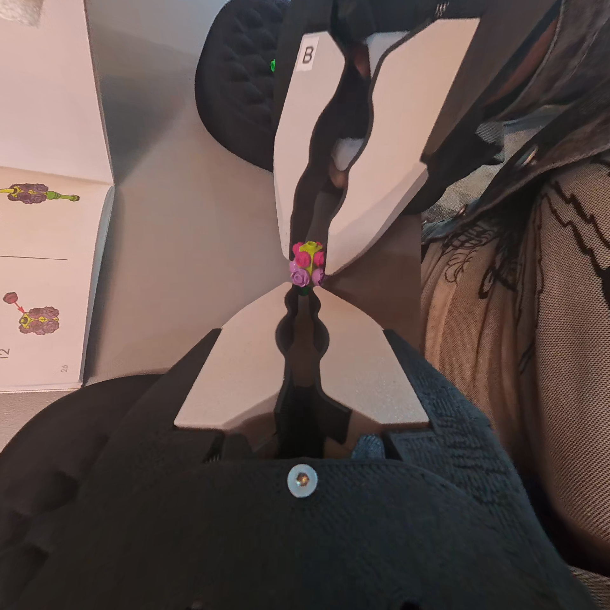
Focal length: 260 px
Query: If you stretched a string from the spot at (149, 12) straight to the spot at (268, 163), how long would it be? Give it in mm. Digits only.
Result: 123
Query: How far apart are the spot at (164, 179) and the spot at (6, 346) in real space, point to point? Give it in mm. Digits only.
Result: 105
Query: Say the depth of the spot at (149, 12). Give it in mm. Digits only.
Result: 161
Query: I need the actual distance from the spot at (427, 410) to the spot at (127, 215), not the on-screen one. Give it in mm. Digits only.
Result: 159
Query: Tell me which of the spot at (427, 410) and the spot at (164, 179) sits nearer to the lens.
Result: spot at (427, 410)
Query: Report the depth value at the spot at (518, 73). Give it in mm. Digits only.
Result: 118
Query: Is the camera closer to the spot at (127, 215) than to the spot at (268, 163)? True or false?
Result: true
